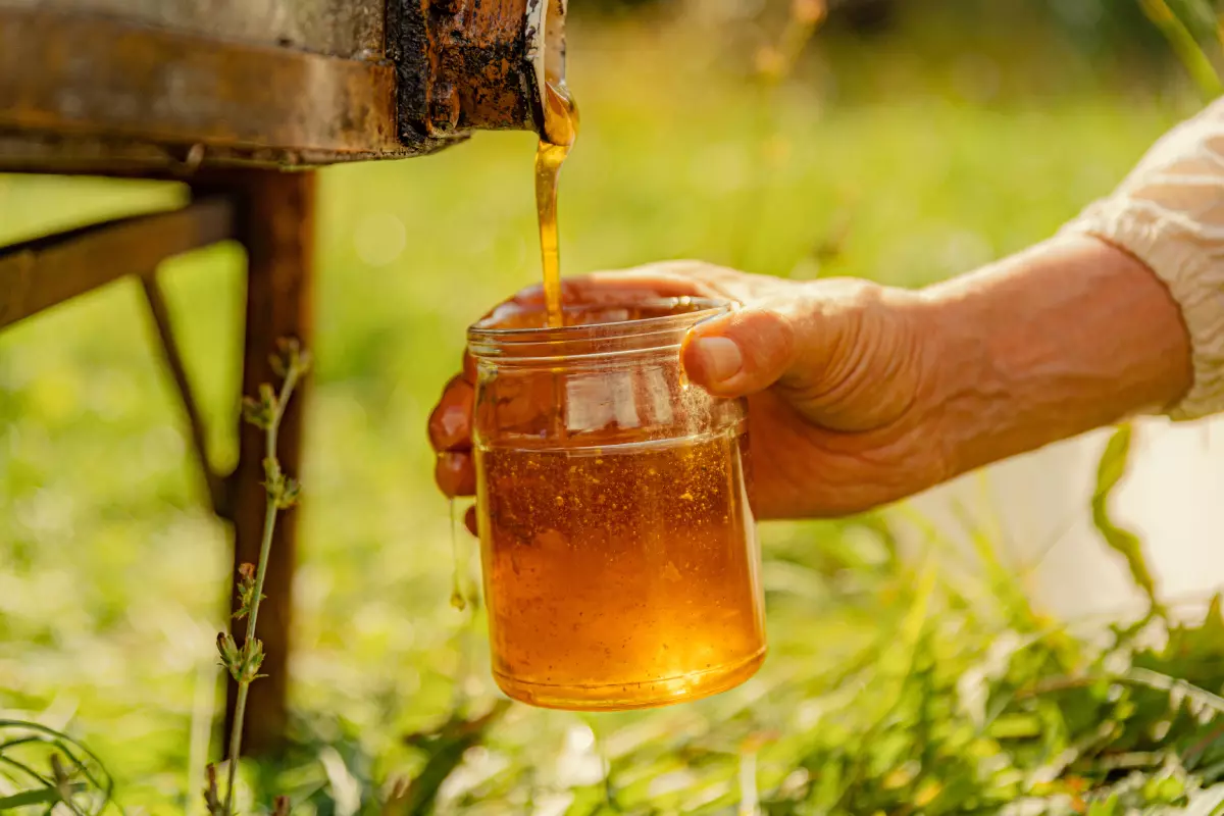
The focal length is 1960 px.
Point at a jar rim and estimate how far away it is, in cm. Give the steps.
Pixel: (595, 332)
Endpoints: (467, 344), (729, 310)
Apparent size = √((729 - 467)² + (344 - 310)²) = 264 px
Actual size ≈ 7.5 cm
Depth = focal length × actual size / apparent size = 1960 × 7.5 / 264 = 55.7 cm
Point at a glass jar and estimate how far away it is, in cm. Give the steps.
Pixel: (611, 510)
Endpoints: (577, 308), (644, 705)
Apparent size = √((644 - 577)² + (705 - 308)²) = 403 px
Actual size ≈ 11.5 cm
Depth = focal length × actual size / apparent size = 1960 × 11.5 / 403 = 55.9 cm
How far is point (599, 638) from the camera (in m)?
0.555
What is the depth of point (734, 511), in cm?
57.6
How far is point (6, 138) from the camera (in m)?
0.415
